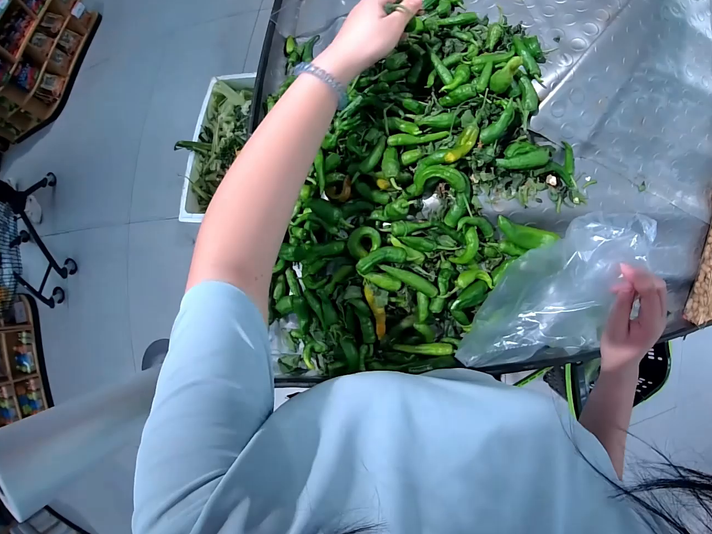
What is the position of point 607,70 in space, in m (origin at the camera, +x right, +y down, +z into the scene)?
(0.282, -0.235, 0.265)

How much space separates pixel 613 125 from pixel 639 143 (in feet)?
0.20

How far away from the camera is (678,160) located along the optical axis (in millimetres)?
314

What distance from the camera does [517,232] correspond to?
0.36 meters

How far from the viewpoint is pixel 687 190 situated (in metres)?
0.33

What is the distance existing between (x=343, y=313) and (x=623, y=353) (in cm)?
32.4

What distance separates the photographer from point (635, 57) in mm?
247

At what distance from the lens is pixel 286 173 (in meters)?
0.28

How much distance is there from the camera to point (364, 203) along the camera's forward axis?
387 mm

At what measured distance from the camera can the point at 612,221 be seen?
1.080 feet

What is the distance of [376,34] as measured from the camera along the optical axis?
0.862 feet

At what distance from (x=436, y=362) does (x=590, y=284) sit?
21.5cm

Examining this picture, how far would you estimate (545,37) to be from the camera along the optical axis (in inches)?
11.56

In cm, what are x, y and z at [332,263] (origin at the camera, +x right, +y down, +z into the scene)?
(-2.9, -0.4, 41.4)

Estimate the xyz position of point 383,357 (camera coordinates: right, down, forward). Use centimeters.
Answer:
(3.4, 11.7, 42.8)

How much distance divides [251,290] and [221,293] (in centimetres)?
4.4
